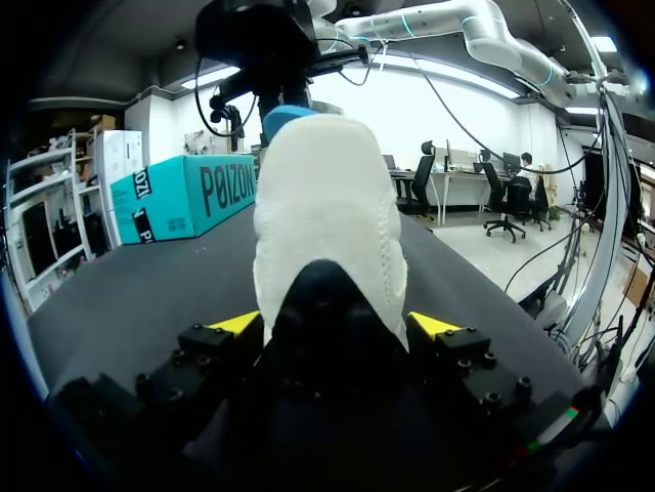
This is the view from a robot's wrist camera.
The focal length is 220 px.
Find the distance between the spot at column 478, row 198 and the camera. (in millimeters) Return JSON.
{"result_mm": 3111}
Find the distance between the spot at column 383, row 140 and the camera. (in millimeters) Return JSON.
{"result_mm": 2894}
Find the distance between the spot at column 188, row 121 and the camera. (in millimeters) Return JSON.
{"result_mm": 2650}
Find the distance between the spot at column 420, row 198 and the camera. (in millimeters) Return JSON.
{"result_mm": 2210}
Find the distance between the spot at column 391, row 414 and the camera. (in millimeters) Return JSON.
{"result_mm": 72}
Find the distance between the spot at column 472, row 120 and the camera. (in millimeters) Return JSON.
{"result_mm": 2624}
